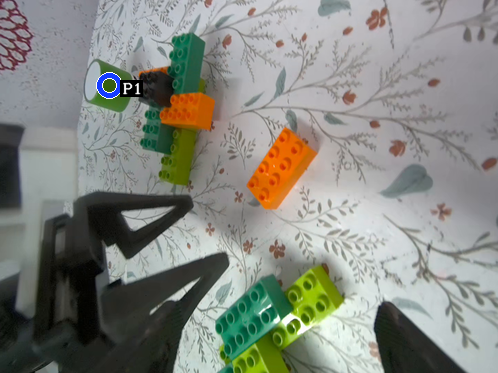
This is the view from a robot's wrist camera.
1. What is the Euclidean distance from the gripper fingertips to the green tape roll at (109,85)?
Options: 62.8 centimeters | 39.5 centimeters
39.5 centimeters
